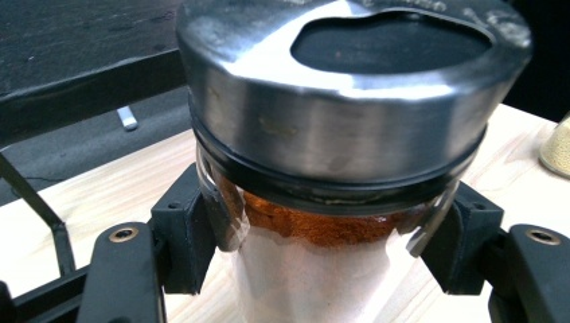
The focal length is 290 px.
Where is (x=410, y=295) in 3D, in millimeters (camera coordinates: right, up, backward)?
(114, -121, -259)

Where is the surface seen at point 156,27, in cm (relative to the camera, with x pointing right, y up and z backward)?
(-6.2, 6.5, -14.0)

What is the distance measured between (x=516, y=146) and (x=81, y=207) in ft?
1.788

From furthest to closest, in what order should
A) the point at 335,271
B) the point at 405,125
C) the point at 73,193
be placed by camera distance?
the point at 73,193, the point at 335,271, the point at 405,125

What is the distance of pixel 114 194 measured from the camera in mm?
366

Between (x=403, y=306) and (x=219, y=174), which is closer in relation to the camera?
(x=219, y=174)

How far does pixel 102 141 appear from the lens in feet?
4.406

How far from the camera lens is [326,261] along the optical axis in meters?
0.063

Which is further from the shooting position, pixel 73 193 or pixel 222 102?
pixel 73 193

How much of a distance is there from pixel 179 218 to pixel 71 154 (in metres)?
1.516

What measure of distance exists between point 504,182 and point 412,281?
6.37 inches

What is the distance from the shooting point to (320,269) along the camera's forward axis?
6.5 cm

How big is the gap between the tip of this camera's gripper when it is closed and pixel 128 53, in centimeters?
8.8

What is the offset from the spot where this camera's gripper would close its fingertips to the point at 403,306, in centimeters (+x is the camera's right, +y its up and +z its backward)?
(9.4, -12.0, -14.0)

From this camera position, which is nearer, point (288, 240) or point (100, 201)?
point (288, 240)

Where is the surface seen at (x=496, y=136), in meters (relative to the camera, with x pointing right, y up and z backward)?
(0.282, 0.032, -0.382)

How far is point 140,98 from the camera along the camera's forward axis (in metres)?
0.117

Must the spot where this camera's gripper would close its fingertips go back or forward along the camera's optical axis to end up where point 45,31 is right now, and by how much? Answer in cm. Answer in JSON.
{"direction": "forward", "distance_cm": 3.0}

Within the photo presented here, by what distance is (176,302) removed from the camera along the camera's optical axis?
25.9cm

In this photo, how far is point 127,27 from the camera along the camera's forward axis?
0.467 feet

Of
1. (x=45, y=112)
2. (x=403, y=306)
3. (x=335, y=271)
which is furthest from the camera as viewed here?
(x=403, y=306)

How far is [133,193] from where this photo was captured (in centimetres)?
36.6

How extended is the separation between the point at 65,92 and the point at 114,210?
287 mm

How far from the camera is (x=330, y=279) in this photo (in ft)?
0.221

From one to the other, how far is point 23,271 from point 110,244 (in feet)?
1.049

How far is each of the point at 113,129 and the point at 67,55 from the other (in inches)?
59.36

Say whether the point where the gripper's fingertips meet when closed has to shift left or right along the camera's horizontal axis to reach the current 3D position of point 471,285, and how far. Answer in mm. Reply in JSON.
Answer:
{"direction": "right", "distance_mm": 39}
